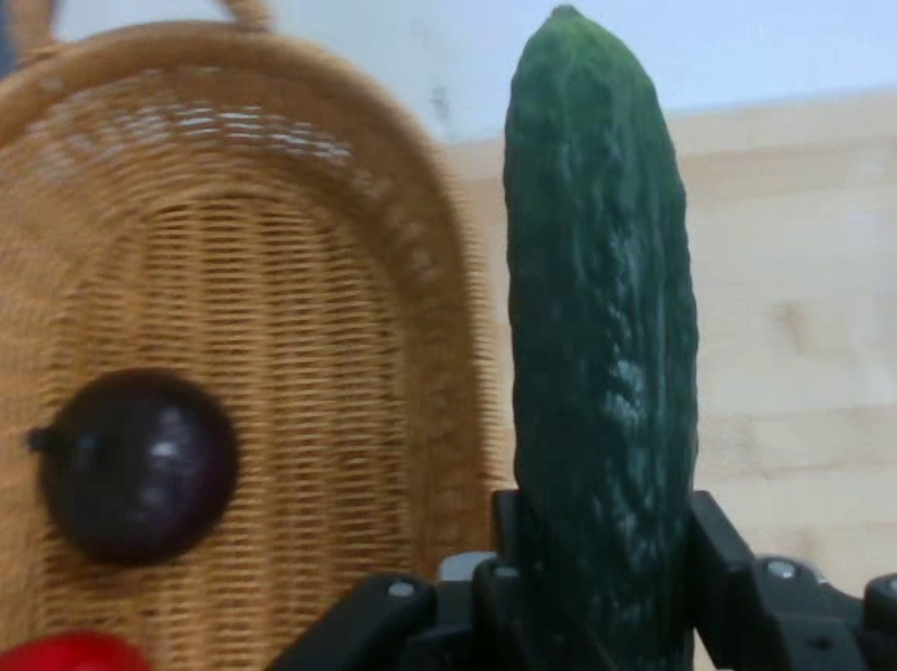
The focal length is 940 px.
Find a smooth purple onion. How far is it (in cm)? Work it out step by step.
Pixel: (139, 463)
Edges: (77, 395), (198, 541)
Span in pixels = √((198 - 77)² + (541 - 395)²) = 190 px
Actual span ≈ 7.4 cm
Depth = focal length × actual span / span in pixels = 940 × 7.4 / 190 = 36.6 cm
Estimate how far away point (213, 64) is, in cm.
40.7
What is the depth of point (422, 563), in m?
0.40
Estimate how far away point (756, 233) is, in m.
0.42
